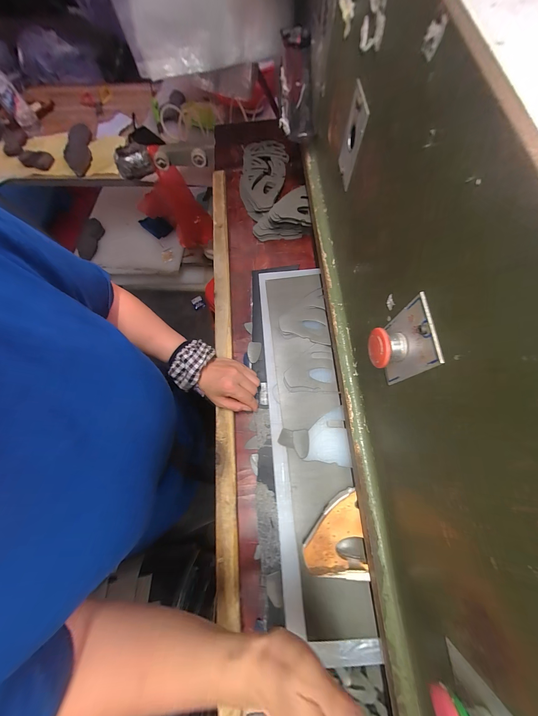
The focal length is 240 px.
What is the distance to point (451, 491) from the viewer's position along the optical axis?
185 mm

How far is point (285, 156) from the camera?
619 mm

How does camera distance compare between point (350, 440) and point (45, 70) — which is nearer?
point (350, 440)

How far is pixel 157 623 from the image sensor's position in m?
0.265

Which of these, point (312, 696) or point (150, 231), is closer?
point (312, 696)

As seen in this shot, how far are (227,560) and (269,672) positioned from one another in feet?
0.544

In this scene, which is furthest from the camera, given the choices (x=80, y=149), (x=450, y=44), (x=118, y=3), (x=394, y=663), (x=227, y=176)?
(x=80, y=149)

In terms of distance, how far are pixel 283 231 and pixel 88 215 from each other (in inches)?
49.70

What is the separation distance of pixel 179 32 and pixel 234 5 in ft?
0.392

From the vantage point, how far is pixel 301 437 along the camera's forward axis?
1.267 feet

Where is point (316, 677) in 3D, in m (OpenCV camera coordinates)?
(0.039, 0.264, 0.199)

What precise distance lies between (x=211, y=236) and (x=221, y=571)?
1.043m

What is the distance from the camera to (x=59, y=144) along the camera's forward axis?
88.3cm

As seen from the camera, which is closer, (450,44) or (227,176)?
(450,44)

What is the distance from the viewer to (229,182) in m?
0.632

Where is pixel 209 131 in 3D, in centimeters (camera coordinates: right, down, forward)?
(-22.2, -84.5, 90.0)

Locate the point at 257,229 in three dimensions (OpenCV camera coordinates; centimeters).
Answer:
(-2.7, -29.9, 56.3)

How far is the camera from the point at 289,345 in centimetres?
43.9

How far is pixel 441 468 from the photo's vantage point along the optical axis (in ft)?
0.638

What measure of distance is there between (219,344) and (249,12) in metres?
0.524

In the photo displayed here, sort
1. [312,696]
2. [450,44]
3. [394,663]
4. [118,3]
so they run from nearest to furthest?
[450,44]
[312,696]
[394,663]
[118,3]

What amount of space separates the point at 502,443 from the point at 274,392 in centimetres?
30.5

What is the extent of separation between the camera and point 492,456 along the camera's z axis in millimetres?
145
